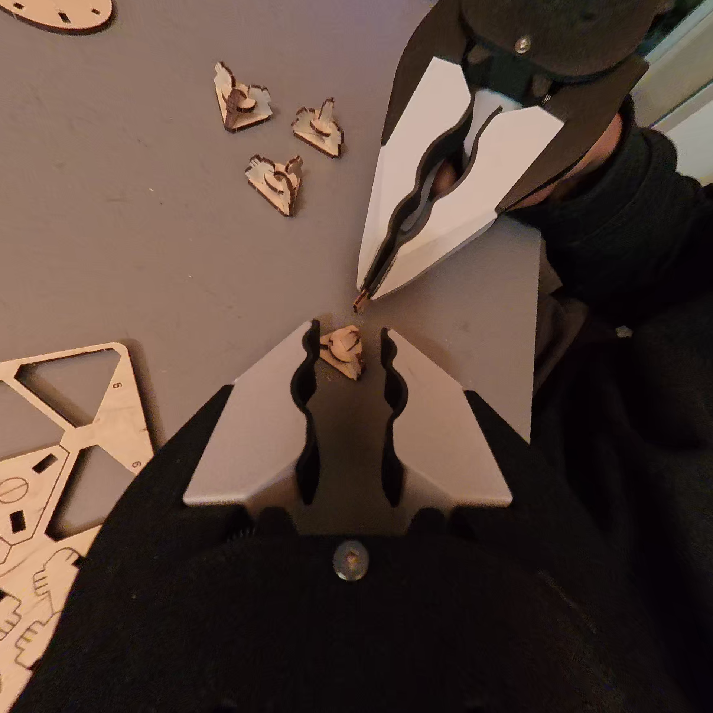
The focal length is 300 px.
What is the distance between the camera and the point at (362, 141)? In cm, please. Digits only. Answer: 20.8
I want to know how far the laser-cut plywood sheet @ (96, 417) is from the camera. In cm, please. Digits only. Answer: 10.8
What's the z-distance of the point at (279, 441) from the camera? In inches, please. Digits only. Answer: 3.0
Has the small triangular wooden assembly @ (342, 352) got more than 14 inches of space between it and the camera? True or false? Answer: false
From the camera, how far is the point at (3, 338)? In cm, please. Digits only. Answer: 10.9
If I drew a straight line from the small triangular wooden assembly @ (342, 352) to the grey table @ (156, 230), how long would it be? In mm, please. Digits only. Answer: 104
